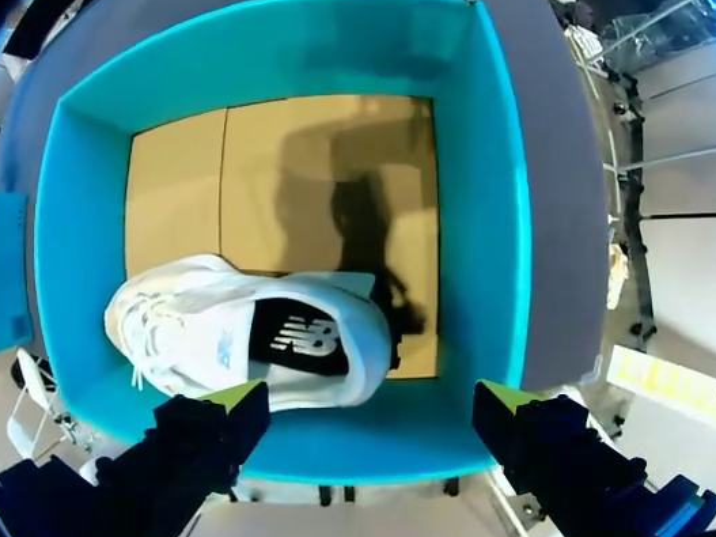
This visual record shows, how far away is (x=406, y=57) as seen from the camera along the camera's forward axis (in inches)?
7.26

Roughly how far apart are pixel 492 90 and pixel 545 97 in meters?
0.222

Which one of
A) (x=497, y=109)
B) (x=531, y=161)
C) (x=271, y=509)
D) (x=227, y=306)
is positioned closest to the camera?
(x=497, y=109)

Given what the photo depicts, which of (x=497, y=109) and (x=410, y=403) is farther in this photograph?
(x=410, y=403)

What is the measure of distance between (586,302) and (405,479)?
297 millimetres

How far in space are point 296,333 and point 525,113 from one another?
0.330 m

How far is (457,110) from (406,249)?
130 millimetres

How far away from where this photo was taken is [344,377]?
20.2 centimetres

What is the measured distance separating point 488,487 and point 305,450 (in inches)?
56.30

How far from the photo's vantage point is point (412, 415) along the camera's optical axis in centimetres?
19.8

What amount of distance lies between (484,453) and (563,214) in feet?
0.865

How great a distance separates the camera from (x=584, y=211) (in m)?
0.259

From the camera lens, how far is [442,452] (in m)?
0.147

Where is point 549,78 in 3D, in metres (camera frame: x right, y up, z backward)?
(0.240, 0.248, -0.245)

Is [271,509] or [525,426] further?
[271,509]

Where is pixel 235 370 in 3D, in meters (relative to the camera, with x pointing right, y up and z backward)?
(-0.074, -0.061, -0.155)

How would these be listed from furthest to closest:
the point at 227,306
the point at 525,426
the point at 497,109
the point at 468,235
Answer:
1. the point at 468,235
2. the point at 227,306
3. the point at 497,109
4. the point at 525,426

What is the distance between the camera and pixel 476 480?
1.031m

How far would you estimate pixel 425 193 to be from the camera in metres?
0.255

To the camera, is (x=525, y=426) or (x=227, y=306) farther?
(x=227, y=306)

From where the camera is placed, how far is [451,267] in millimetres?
226

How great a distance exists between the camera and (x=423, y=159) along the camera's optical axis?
253 millimetres

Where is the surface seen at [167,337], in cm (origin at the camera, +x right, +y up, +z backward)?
(-14.3, -5.1, -17.7)
